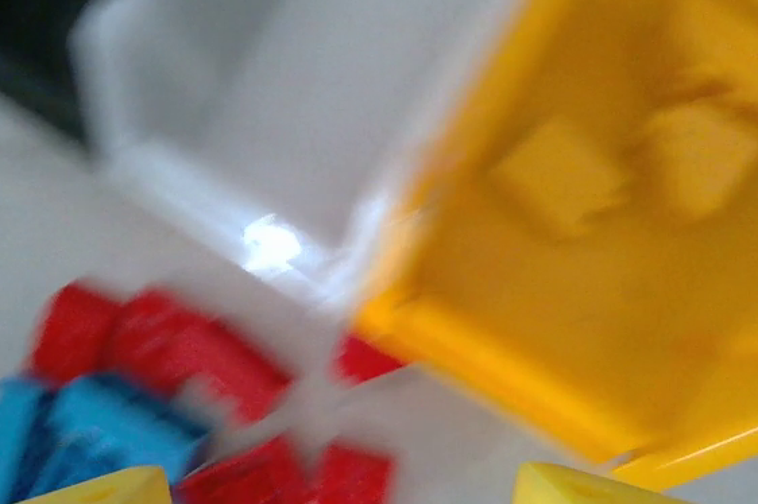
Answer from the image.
Question: Which side of the small yellow brick at [555, 175] is its far side from the gripper, left or right, as the camera sees it?
A: right
B: left
Answer: A

Question: If the small yellow brick at [555, 175] slid into the blue lego at [18, 445], which way would the blue lego at [18, 445] get knocked from the camera's view, right or left?
A: left
B: right
Answer: A

